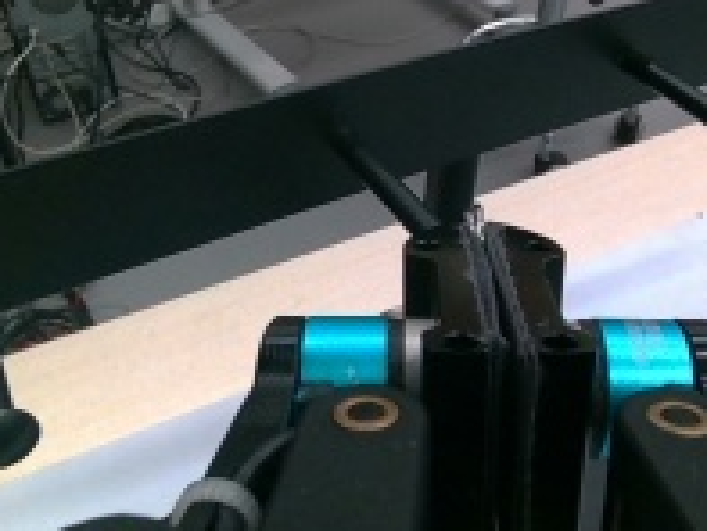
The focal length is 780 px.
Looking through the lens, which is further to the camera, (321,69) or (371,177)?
(321,69)

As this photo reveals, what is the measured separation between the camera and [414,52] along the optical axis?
1.827 m

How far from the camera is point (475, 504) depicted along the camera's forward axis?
8.2cm

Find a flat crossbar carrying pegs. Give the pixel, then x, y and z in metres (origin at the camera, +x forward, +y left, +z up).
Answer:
(367, 170), at (0.135, -0.003, 0.017)

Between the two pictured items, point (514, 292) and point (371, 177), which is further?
point (371, 177)

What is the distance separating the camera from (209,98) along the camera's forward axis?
1.677 meters

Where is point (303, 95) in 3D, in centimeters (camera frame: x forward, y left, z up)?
(13.2, 0.8, 2.9)

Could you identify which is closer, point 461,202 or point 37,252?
point 37,252

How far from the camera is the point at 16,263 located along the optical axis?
12.7 centimetres

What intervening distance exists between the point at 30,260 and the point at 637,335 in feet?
0.309

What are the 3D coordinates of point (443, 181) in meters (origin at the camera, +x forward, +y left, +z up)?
(0.171, -0.020, 0.019)

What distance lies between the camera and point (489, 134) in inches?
6.12

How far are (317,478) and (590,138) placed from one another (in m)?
1.586

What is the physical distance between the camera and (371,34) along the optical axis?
1882mm

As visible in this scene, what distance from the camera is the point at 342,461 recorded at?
0.066m

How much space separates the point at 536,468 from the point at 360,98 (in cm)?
7.8

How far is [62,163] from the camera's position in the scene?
0.120 metres

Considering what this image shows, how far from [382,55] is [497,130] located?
1.716 meters
